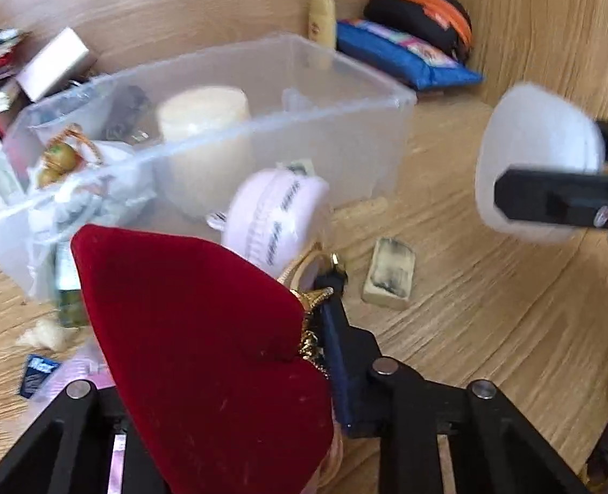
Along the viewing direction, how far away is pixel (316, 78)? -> 0.250 metres, roughly.
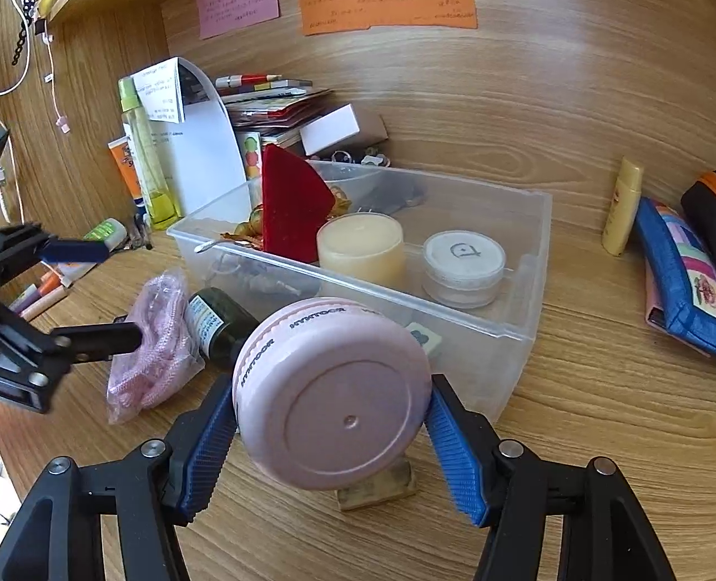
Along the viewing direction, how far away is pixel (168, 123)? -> 0.351 metres, roughly.
